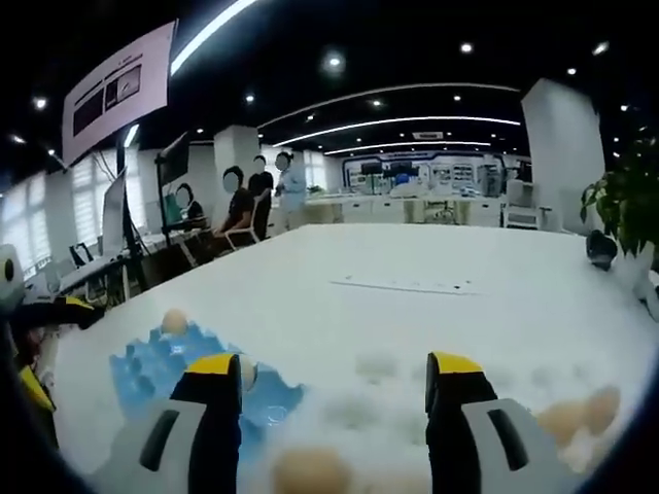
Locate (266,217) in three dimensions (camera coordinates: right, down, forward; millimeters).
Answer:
(-1050, -581, 3276)

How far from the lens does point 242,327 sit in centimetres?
28.6

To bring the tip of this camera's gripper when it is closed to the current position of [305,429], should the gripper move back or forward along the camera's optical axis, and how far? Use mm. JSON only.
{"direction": "back", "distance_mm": 19}

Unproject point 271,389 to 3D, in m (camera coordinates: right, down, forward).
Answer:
(-0.049, 0.107, 0.143)

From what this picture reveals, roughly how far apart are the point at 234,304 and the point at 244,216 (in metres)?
1.872

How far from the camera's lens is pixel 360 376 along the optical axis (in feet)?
0.622

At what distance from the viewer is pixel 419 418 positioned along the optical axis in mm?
122

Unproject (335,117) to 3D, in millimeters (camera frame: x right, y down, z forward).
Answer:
(50, -3197, 4359)

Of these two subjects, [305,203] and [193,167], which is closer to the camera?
[305,203]

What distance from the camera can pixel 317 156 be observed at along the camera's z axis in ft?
18.844

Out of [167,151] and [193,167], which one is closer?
[167,151]

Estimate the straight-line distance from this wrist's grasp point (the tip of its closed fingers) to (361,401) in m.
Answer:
0.070

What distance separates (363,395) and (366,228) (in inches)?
28.78

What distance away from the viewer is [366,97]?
341.0 centimetres

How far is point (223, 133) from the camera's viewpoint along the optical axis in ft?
11.723

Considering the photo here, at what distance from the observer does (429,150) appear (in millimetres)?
4957

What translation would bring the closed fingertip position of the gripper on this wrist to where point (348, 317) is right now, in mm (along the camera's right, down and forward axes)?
(10, 32, 166)

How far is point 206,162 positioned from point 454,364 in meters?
5.608

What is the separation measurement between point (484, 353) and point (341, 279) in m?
0.294

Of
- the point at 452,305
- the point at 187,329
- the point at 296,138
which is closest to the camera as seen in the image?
the point at 187,329

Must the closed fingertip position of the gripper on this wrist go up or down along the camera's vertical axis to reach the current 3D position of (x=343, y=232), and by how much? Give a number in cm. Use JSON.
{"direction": "up", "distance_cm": 14.3}

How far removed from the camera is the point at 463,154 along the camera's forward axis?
4.582m

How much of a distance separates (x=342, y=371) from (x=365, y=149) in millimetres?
6095

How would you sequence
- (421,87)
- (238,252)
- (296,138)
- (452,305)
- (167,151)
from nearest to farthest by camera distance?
(452,305) → (238,252) → (167,151) → (421,87) → (296,138)

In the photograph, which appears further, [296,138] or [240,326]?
[296,138]

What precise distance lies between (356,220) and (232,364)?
106.77 inches

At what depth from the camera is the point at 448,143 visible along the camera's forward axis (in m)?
4.687
